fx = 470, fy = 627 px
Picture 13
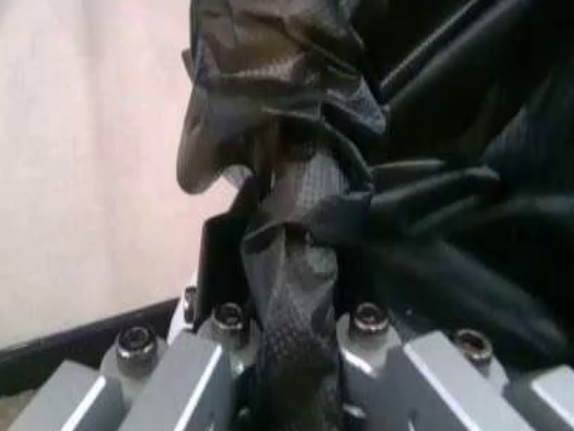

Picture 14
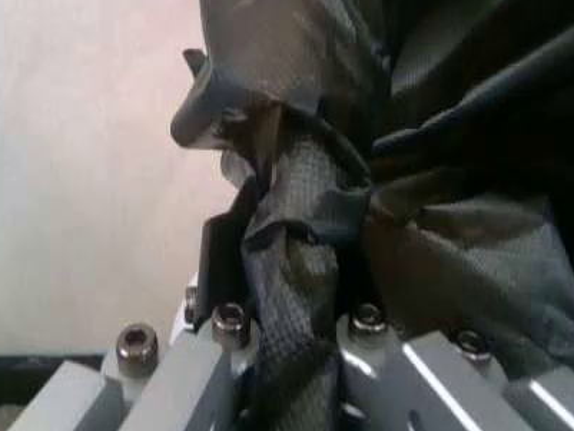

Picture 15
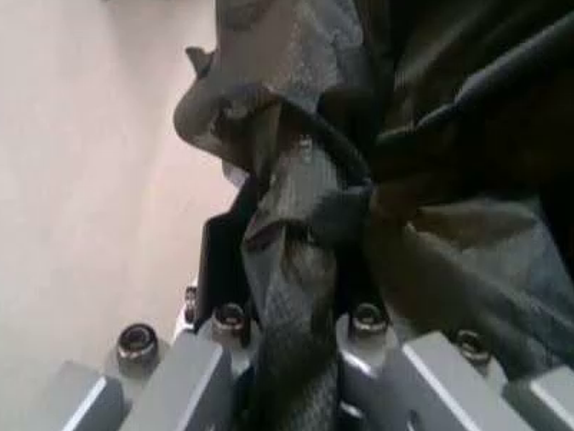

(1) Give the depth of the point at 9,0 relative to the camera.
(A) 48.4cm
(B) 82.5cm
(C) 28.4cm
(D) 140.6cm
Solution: C
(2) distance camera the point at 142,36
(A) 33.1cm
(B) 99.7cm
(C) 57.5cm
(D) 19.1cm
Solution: A
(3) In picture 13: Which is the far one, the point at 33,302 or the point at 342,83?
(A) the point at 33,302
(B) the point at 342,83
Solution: A
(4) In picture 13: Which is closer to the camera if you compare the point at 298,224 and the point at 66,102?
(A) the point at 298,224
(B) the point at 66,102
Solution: A
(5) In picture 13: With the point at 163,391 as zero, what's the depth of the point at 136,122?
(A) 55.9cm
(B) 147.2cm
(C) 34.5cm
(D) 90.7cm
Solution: C
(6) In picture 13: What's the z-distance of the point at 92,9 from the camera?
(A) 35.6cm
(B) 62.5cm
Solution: A
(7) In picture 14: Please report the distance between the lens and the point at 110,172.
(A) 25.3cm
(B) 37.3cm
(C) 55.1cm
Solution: B
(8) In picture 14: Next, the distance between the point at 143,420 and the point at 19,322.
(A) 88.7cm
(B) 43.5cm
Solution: B
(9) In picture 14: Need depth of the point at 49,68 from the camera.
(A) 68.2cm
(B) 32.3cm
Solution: B
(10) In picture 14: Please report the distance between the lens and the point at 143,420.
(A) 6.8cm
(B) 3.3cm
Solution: A
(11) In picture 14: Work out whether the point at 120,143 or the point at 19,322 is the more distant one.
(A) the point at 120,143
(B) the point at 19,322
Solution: B
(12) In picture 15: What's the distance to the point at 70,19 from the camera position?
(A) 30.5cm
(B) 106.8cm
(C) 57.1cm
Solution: A
